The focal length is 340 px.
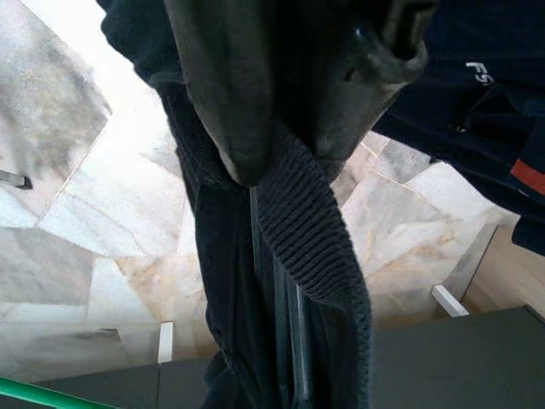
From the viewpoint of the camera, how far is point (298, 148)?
68 millimetres

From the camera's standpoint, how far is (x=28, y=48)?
2.204 ft

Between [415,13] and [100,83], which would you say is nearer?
[415,13]

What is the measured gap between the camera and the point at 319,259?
75 mm

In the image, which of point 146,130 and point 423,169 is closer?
point 146,130

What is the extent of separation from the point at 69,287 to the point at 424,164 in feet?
3.661

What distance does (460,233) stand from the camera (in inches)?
47.53

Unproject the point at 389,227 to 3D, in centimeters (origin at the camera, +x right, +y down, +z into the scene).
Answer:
(38.6, 5.5, 111.4)

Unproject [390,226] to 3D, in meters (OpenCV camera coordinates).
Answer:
(0.388, 0.049, 1.113)

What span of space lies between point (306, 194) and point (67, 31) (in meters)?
0.810

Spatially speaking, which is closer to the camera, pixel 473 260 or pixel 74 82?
pixel 74 82

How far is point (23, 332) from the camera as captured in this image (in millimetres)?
1038

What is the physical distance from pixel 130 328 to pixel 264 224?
1.197 meters

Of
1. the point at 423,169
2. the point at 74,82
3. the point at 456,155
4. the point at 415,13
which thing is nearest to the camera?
the point at 415,13

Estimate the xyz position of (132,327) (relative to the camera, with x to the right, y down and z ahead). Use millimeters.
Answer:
(-463, 385, 1117)

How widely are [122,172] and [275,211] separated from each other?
2.820ft

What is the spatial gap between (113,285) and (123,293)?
0.041 metres

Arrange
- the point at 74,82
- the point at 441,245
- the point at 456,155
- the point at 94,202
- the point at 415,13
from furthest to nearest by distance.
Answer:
the point at 441,245 → the point at 94,202 → the point at 74,82 → the point at 456,155 → the point at 415,13

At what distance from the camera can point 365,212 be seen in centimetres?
106.3

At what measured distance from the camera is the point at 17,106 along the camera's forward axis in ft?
2.365

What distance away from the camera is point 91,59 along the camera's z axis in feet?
2.303

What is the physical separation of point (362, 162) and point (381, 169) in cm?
7.1

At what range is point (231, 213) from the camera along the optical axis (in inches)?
4.62
